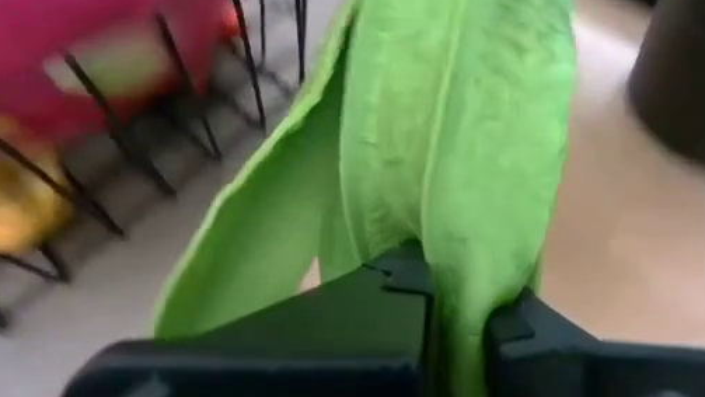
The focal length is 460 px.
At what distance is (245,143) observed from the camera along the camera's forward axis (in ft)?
0.697

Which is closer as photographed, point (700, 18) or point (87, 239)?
point (700, 18)

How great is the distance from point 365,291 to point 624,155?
0.606 feet

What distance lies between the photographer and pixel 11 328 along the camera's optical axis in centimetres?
17.5

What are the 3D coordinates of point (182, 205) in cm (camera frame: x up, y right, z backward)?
(-0.3, -7.2, -19.8)

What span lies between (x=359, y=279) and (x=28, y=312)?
164mm

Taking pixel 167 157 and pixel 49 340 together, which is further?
pixel 167 157

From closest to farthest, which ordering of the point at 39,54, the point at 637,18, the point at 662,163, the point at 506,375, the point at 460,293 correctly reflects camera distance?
the point at 506,375
the point at 460,293
the point at 39,54
the point at 662,163
the point at 637,18

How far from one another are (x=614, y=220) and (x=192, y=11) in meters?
0.186

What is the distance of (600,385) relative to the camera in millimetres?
34

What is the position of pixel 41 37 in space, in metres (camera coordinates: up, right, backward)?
(0.044, -0.086, -0.128)

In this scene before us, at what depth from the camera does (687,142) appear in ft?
0.627

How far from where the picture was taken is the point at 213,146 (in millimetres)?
210

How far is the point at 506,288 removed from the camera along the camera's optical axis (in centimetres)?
7.8

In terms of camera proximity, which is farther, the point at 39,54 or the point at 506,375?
the point at 39,54

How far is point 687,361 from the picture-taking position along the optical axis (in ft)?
0.110

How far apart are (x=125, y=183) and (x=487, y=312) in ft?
0.599

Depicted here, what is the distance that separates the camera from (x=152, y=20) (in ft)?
0.489

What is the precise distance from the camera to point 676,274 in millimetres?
173

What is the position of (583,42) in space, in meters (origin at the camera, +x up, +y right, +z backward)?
(0.084, 0.125, -0.237)

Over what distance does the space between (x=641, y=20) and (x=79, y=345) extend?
0.310 m

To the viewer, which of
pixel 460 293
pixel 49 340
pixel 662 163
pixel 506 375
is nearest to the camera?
pixel 506 375

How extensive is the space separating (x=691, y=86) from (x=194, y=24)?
19.4cm
